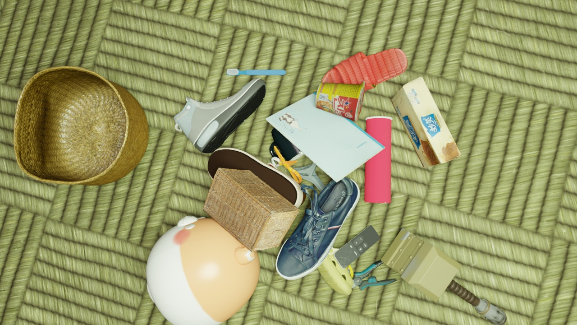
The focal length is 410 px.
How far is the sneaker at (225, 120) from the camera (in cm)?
112.5
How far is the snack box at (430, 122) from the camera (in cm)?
103.3
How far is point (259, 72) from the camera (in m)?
1.145
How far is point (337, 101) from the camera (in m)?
1.010
